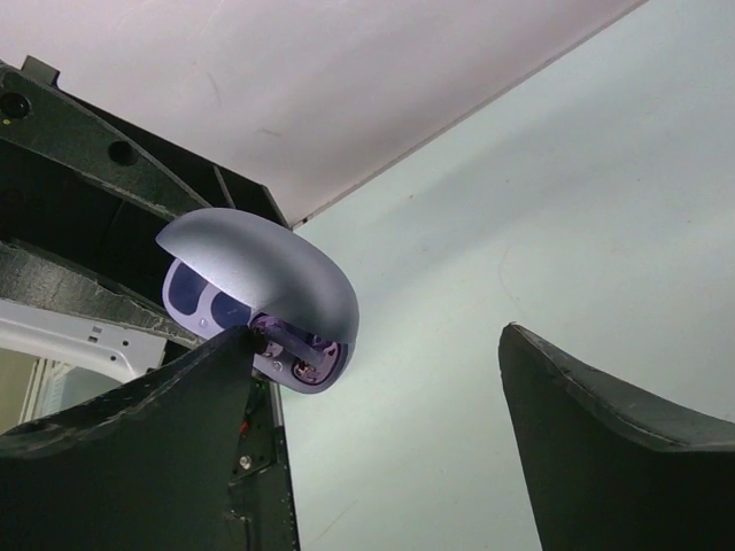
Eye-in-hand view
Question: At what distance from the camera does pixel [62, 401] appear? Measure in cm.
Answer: ~88.2 centimetres

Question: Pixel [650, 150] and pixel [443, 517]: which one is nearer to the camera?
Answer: Pixel [443, 517]

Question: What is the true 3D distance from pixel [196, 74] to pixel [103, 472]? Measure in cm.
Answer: ~66.3 centimetres

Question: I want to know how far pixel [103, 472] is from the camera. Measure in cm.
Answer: ~6.9 centimetres

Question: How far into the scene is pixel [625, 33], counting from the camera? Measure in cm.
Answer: ~61.1 centimetres

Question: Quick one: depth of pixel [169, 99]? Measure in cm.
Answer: ~65.6 centimetres

